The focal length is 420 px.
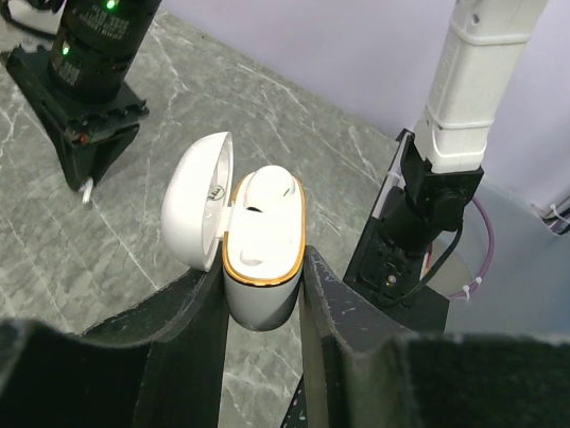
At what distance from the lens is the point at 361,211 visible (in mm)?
558

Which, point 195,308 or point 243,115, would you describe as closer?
point 195,308

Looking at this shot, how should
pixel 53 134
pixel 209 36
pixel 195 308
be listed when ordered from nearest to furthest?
pixel 195 308
pixel 53 134
pixel 209 36

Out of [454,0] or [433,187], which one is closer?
[433,187]

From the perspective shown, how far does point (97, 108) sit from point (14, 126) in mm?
175

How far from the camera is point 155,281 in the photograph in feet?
1.263

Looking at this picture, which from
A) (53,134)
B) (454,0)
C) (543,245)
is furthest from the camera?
(543,245)

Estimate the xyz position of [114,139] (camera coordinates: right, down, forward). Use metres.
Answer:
(-0.153, -0.067, 0.370)

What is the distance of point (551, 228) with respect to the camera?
2.290ft

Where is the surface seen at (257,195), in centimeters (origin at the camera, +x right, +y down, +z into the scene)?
(-0.8, -0.5, 12.5)

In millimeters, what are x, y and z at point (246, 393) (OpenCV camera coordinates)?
(-32, 149, 347)

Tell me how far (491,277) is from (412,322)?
17.4cm

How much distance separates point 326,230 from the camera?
0.509 meters

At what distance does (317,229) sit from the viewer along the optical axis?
1.658ft

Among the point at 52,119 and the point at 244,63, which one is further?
the point at 244,63

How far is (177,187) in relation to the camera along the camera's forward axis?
10.7cm

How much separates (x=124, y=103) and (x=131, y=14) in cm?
9.6

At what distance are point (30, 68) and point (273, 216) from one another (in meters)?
0.305

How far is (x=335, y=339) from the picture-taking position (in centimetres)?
7.0

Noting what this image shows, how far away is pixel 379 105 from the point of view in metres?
0.743

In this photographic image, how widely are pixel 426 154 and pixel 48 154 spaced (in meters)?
0.393

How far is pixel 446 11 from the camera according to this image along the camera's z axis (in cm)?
61.6

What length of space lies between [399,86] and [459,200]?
355 mm
